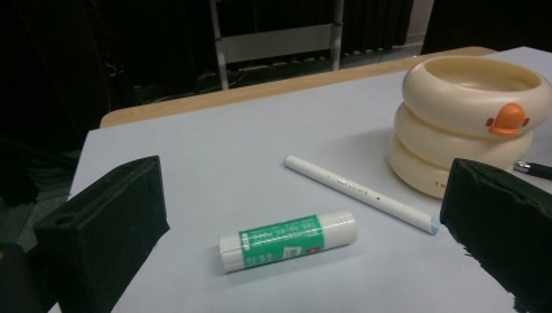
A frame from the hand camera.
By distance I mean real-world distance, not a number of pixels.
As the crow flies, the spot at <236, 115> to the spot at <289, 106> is 7.6 cm.
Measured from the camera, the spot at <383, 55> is 250.0 cm away.
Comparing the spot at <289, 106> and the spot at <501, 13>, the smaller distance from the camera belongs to the spot at <289, 106>.
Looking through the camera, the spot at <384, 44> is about 257.9 cm away.
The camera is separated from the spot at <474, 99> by 19.1 cm.
